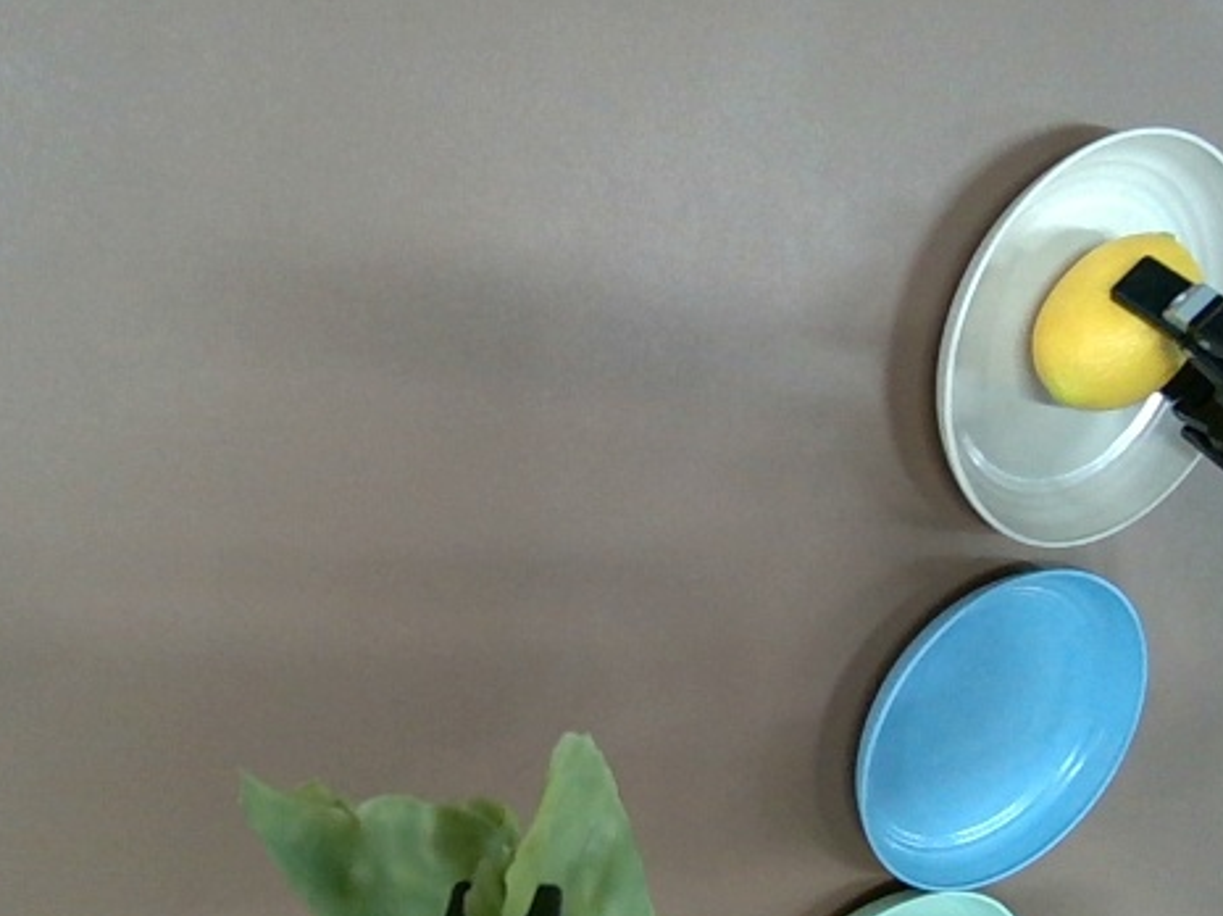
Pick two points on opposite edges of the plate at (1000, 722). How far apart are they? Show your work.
Real size ≈ 19.6 cm
Edges: (876, 852), (1127, 601)
Apparent size = sqrt((1127 - 876)^2 + (852 - 601)^2) = 355 px
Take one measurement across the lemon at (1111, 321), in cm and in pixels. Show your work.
Real size ≈ 8.0 cm
Edges: (1090, 408), (1134, 234)
Apparent size = sqrt((1134 - 1090)^2 + (408 - 234)^2) = 179 px
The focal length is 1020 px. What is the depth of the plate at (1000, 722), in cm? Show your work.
Distance = focal length * real size / apparent size = 1020 * 19.6 / 355 = 56.3 cm
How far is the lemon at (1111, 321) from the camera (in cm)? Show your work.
Distance = focal length * real size / apparent size = 1020 * 8.0 / 179 = 45.6 cm
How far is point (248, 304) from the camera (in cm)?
36.1
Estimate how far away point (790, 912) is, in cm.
57.9
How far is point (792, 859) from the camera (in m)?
0.56
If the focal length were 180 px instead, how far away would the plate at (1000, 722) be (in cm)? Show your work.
Distance = focal length * real size / apparent size = 180 * 19.6 / 355 = 9.9 cm
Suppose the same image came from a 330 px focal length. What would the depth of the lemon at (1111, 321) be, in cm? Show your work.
Distance = focal length * real size / apparent size = 330 * 8.0 / 179 = 14.7 cm
